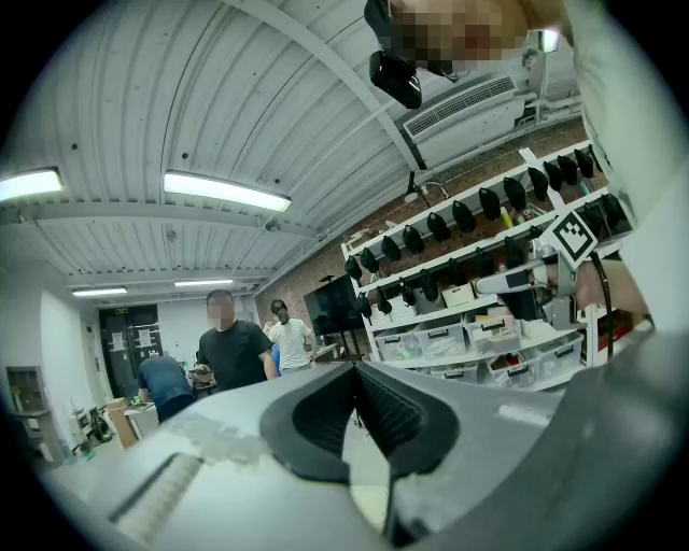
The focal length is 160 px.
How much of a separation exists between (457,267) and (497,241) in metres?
0.368

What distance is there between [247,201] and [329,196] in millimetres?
1173

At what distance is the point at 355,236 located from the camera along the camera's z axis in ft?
5.598

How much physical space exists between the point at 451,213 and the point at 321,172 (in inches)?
57.56

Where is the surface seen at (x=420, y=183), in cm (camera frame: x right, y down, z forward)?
(87.0, -116.9, 172.7)

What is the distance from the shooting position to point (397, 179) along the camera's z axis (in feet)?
6.831

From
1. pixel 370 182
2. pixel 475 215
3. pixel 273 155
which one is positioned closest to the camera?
pixel 273 155

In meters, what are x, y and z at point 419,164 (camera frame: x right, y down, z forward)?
(0.868, -1.424, 1.674)

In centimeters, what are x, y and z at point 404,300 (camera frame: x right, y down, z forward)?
(46.2, 18.4, 131.7)

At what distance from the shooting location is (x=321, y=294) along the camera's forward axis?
7.581 ft

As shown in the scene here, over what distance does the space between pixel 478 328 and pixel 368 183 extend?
2123mm

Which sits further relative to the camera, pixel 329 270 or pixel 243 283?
pixel 243 283

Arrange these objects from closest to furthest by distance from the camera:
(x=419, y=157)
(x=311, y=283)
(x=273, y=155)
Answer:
(x=273, y=155) → (x=419, y=157) → (x=311, y=283)

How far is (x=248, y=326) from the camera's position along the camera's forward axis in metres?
0.980

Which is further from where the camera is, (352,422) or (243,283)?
(243,283)

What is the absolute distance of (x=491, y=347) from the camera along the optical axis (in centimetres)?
89.8

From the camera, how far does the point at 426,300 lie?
50.58 inches

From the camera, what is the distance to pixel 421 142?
4.046ft

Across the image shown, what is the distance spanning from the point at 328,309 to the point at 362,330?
2.103 ft

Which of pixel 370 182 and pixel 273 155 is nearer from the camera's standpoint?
pixel 273 155

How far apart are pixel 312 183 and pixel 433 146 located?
1.415 m

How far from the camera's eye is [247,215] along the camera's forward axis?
1919 millimetres

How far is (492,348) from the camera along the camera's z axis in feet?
2.941
